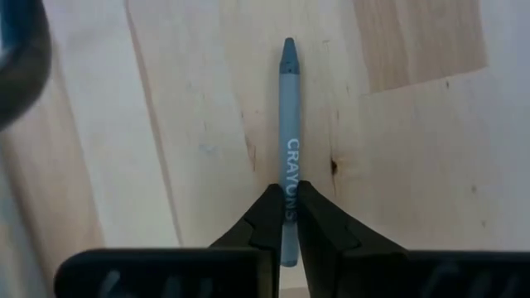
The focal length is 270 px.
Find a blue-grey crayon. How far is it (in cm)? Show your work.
Position in the image: (287, 141)
Edges: (290, 38), (290, 266)
Size in pixels = 266 - 38 = 228 px
Actual size: about 8.0 cm
Distance from the camera = focal length * actual size / size in pixels = 270 * 8.0 / 228 = 9.5 cm
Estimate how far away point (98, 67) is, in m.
0.109
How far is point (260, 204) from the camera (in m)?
0.085
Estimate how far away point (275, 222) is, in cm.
7.2
